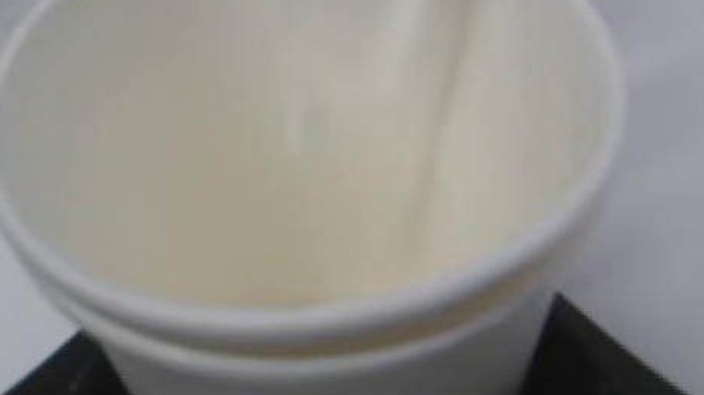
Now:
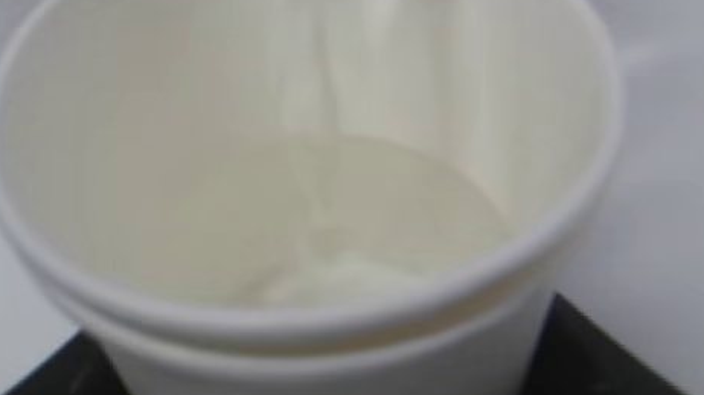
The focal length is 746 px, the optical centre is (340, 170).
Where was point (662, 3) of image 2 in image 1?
[662, 12]
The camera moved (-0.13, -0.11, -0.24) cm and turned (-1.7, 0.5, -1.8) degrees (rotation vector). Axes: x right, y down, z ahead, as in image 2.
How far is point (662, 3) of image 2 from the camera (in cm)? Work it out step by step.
Same point in image 1: (662, 12)
Lens distortion: small
Without the rotation = (662, 12) rotated by (1.7, -0.5, 1.8) degrees = (662, 0)
Shift in y = 0 - 3 = -3 px, too small to triangulate
Depth ≈ 29.8 cm
